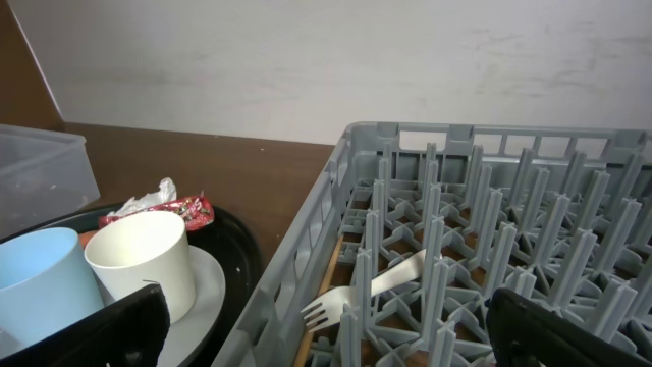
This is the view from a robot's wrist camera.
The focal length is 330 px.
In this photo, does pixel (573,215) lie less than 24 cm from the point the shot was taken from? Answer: no
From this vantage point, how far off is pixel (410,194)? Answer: Depth: 45.7 cm.
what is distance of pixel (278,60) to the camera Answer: Maybe 62.6 cm.
